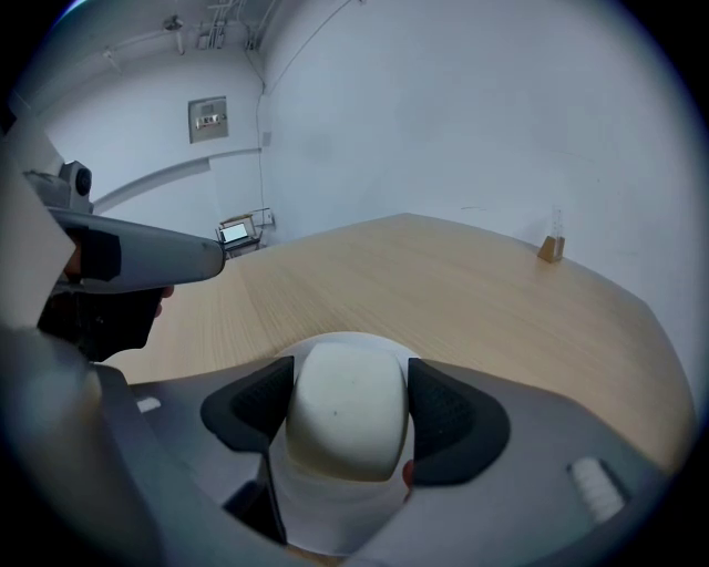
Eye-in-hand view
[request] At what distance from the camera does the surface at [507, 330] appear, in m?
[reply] 0.166 m
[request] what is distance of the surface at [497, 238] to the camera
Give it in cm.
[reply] 38.9 cm
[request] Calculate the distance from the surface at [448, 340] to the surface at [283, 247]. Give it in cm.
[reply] 43.3 cm
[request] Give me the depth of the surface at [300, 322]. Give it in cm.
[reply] 21.5 cm
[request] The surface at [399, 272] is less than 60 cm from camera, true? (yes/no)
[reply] Yes
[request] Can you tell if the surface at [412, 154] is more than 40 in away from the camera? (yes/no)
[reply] No
